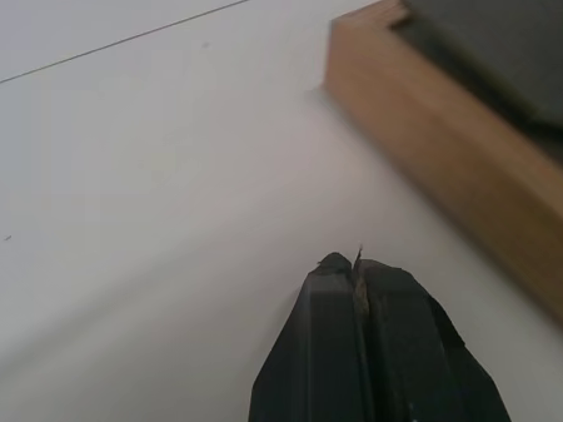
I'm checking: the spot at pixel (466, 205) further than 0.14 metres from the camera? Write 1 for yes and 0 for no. 0
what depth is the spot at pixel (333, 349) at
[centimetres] Maybe 6.4 centimetres.
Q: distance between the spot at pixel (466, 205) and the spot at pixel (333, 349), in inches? Best guess: 2.2 inches.
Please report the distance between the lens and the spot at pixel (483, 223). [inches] Around 4.0 inches.
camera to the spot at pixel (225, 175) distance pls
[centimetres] 11.7 centimetres.
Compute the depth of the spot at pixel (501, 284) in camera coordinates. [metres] Looks like 0.101 metres.
